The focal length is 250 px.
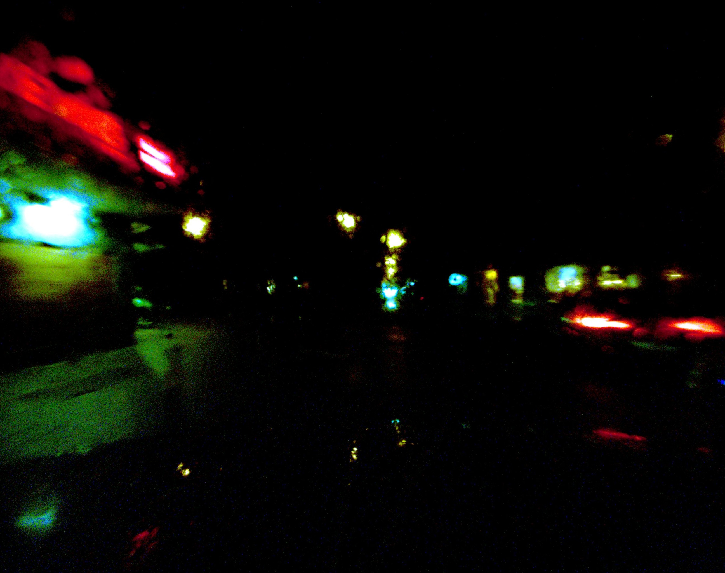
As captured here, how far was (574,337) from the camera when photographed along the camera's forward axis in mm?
5217

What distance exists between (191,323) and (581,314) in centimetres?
1592

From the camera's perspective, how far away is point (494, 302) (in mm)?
22408

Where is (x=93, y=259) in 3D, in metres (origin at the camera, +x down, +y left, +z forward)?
(-0.70, 6.37, 5.99)

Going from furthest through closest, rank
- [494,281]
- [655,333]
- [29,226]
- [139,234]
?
[494,281] → [139,234] → [29,226] → [655,333]

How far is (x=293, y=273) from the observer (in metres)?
34.0

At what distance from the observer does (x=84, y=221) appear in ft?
19.1

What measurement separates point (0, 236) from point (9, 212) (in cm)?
48

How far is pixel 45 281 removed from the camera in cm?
515

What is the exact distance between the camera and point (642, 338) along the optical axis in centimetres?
414

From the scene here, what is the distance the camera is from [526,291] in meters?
19.9

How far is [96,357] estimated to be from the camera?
19.6 ft

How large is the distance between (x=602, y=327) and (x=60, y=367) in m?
10.7

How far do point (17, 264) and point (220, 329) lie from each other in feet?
22.4

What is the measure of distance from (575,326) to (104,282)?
35.7 feet

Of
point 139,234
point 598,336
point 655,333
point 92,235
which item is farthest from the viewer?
point 139,234

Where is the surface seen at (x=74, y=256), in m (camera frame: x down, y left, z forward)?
(-0.73, 6.39, 5.62)

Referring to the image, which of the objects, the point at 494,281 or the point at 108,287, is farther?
the point at 494,281

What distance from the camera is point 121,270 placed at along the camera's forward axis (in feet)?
21.6

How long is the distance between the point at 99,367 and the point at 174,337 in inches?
143

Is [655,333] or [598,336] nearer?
[655,333]

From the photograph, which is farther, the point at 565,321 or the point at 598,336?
the point at 565,321

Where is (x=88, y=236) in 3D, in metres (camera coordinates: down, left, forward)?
(-1.21, 6.38, 5.90)
